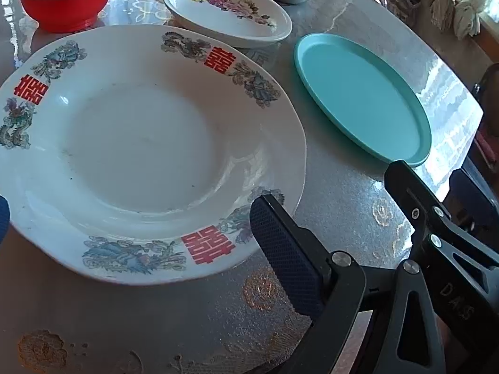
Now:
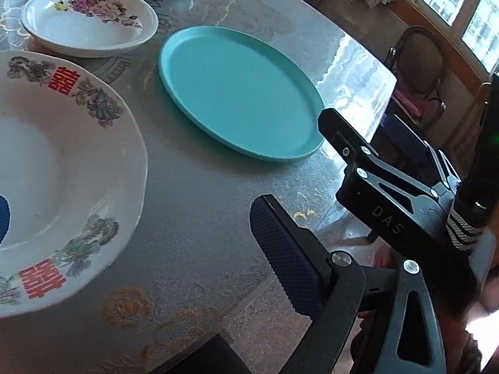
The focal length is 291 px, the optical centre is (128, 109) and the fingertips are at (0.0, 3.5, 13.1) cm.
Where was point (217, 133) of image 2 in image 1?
[351, 131]
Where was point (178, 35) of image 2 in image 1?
[307, 39]
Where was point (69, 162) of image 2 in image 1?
[225, 137]
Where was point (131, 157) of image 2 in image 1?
[289, 138]
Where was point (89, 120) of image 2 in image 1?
[247, 100]
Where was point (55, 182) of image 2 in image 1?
[210, 155]
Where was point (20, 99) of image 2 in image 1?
[173, 72]
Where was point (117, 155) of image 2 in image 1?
[275, 135]
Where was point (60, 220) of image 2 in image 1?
[217, 192]
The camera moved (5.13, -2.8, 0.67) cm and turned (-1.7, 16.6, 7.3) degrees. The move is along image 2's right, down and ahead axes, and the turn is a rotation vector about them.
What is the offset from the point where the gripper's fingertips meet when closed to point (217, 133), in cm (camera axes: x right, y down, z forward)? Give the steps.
Match in image 1: (351, 131)
Lens distortion: too large to triangulate
Estimated depth ≈ 23.4 cm
Right of the camera ≈ 7.5 cm
Down from the camera ≈ 2.0 cm
From the fingertips = (right, down, depth) - fingertips = (7.5, 2.0, 23.4) - (0.0, 3.5, 13.1) = (7.5, -1.5, 10.3) cm
Is that point where the fingertips would close? no
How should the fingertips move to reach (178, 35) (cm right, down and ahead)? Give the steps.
Match in image 1: (307, 39)
Lens distortion: too large to triangulate
Estimated depth ≈ 32.7 cm
Right of the camera ≈ 5.9 cm
Down from the camera ≈ -8.7 cm
From the fingertips = (right, down, depth) - fingertips = (5.9, -8.7, 32.7) - (0.0, 3.5, 13.1) = (5.9, -12.2, 19.6) cm
Is that point where the fingertips would close? no
